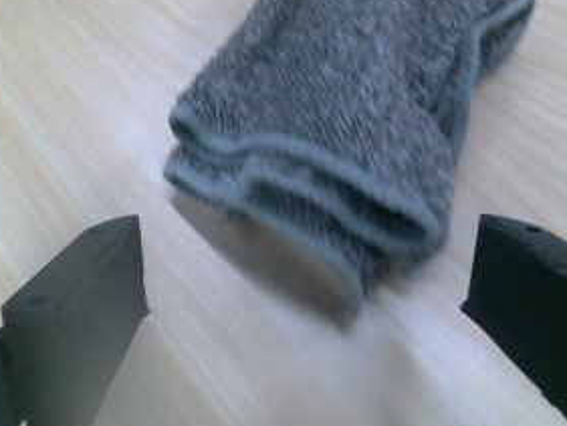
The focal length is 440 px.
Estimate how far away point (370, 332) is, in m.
0.139
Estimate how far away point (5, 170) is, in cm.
17.4
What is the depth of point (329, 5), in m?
0.165
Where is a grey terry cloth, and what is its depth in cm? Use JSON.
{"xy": [319, 112], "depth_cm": 14.1}
